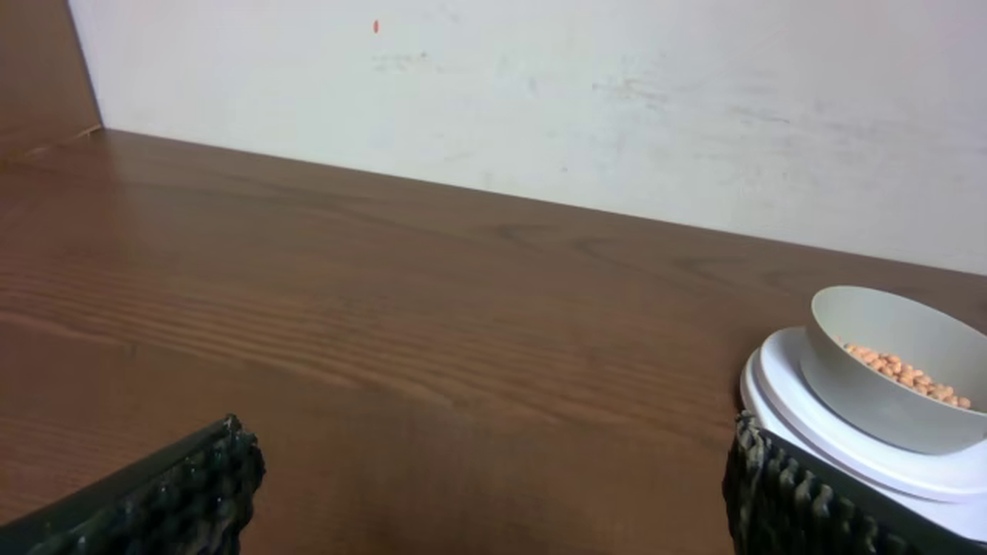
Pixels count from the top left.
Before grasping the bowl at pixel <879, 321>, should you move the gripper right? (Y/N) Y
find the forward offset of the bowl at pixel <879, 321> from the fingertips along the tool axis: 23.2 cm
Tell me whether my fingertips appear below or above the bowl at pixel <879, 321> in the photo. below
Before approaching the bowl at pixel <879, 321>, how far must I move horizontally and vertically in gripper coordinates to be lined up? 27.2 cm right, 11.0 cm down
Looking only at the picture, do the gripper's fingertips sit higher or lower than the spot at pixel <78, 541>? higher
